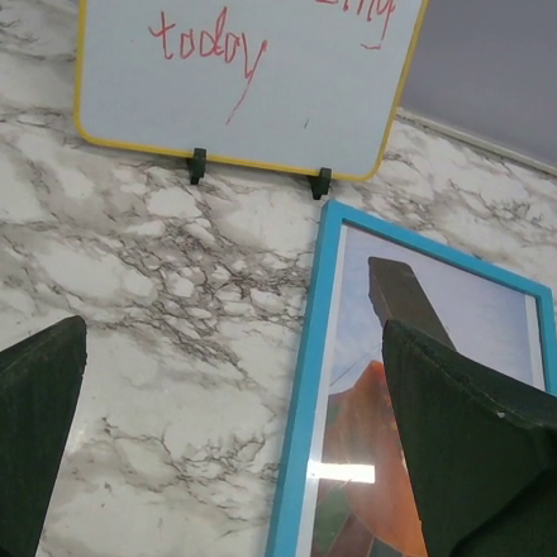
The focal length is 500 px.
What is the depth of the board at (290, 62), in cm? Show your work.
Real span ≈ 35.1 cm
Edge pixels: (77, 51), (407, 69)
Apparent span = sqrt((407 - 77)^2 + (69 - 51)^2) = 330 px
Depth = focal length * real span / apparent span = 500 * 35.1 / 330 = 53.2 cm
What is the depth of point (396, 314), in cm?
57.0
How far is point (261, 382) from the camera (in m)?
0.49
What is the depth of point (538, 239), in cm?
72.8
